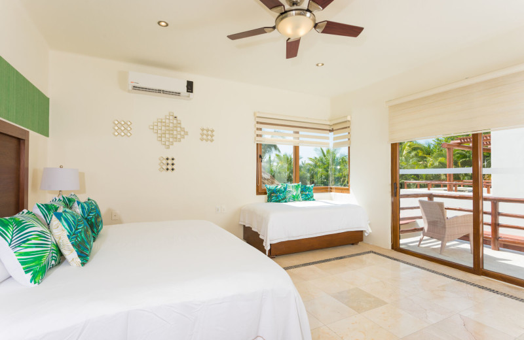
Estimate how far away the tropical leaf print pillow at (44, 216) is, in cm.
160.6
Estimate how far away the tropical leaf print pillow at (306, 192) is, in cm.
453.9
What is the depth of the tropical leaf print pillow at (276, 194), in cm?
425.0
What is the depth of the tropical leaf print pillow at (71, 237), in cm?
149.9
